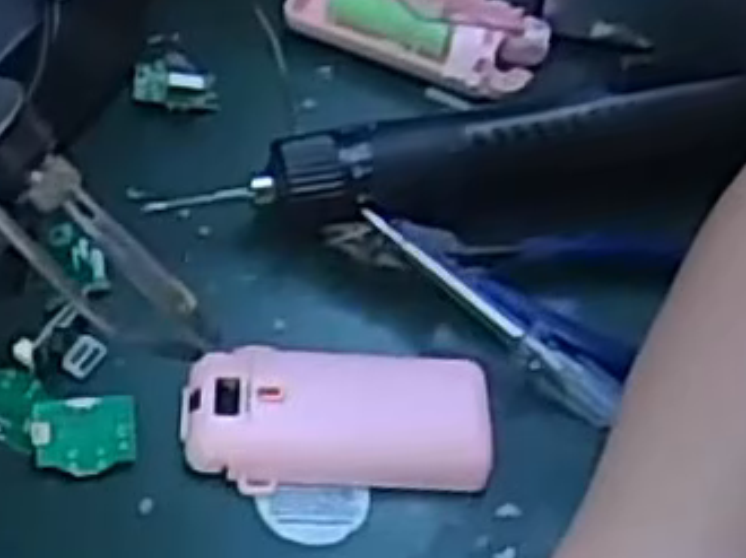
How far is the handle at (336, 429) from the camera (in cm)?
45.4
